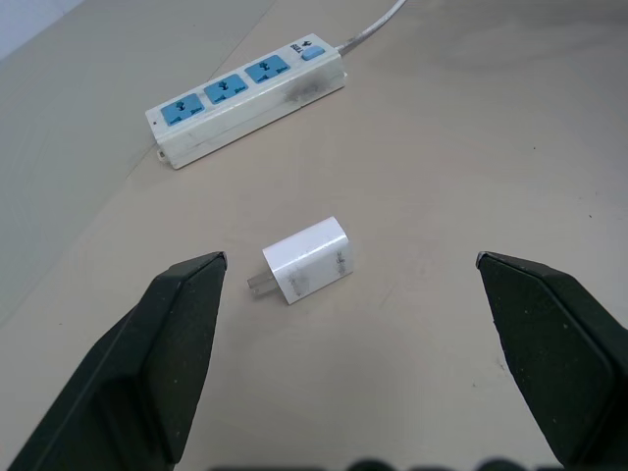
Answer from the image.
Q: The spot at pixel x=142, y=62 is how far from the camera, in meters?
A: around 0.45 meters
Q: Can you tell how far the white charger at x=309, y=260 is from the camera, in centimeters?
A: around 21 centimeters
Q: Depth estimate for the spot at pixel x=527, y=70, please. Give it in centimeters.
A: around 31 centimeters
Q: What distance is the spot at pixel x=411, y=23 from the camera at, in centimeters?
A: around 38 centimeters
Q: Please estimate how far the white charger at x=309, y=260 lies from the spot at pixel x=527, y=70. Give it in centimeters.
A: around 25 centimeters
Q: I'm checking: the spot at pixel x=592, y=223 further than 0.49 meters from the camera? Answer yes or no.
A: no
